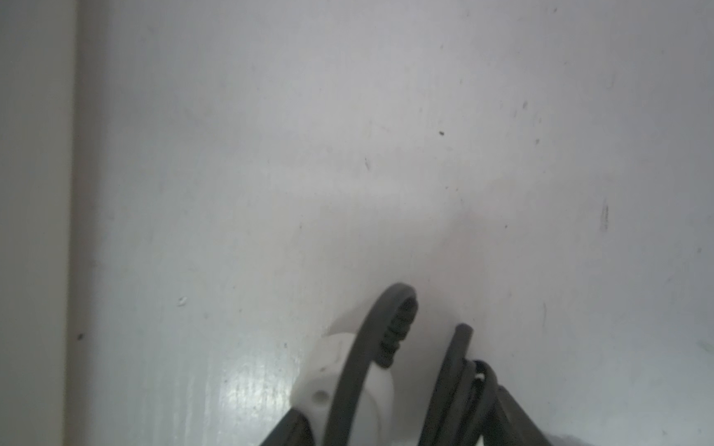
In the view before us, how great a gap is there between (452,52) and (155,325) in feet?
0.423

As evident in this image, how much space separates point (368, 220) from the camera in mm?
94

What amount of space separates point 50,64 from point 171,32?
0.114 feet

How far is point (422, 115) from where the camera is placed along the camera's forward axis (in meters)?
0.094

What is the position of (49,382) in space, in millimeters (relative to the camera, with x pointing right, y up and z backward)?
(-93, -45, -87)

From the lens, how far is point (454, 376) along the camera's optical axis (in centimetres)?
8.4

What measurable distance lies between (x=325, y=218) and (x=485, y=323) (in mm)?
66

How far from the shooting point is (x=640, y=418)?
3.77 inches

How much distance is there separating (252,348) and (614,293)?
5.15 inches

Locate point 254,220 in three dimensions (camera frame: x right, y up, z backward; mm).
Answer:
(-33, 1, -92)

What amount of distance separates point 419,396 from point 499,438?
0.115 ft

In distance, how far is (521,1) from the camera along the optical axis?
9.4 cm

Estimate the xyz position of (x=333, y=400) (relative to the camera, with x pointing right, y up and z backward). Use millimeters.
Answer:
(-6, -43, -70)

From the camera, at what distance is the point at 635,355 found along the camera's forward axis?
3.78 inches

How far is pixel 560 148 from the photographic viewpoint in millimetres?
96

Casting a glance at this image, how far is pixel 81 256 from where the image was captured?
0.090m

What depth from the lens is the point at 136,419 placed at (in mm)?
92

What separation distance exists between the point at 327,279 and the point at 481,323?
0.186ft
